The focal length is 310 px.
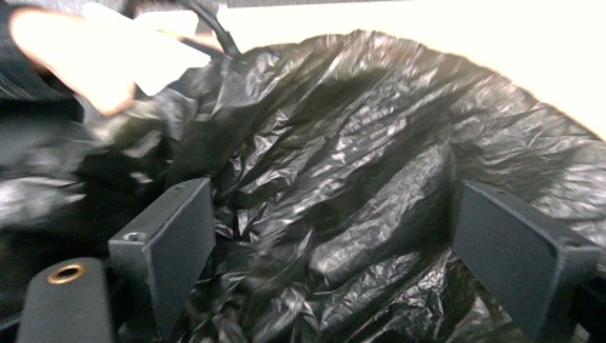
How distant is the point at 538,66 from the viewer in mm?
347

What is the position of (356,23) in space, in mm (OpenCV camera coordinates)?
(64, -175, 366)

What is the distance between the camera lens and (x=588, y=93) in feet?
1.096

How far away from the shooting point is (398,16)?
37.1 cm

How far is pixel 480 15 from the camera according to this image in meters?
0.374

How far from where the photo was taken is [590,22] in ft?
1.225

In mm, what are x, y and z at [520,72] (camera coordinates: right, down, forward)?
(243, -110, 343)

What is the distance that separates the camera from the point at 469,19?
1.217 feet

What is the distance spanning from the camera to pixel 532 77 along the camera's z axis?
341 millimetres

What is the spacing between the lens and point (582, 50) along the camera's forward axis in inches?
14.03

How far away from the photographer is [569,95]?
333 mm

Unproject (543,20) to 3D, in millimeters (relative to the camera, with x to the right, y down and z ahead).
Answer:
(292, -182, 373)

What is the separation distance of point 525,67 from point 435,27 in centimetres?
10.9
